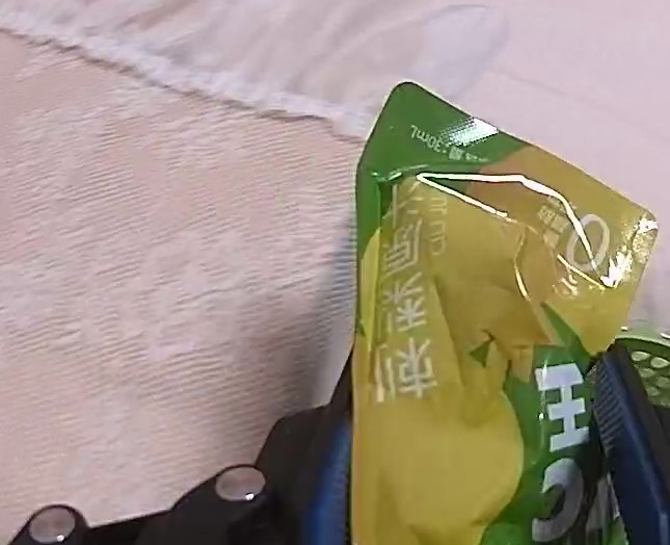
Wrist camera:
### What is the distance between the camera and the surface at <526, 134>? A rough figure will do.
Looks like 63 centimetres.

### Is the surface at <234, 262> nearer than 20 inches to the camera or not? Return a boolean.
True

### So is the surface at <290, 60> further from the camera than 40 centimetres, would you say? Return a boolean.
False

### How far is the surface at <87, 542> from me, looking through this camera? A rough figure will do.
That's 8 centimetres.

